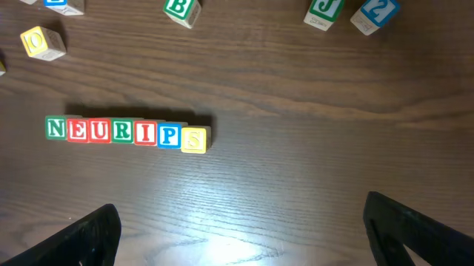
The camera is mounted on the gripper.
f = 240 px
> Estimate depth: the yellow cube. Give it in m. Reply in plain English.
About 0.285 metres from the camera.
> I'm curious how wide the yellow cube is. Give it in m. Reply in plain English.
roughly 0.031 metres
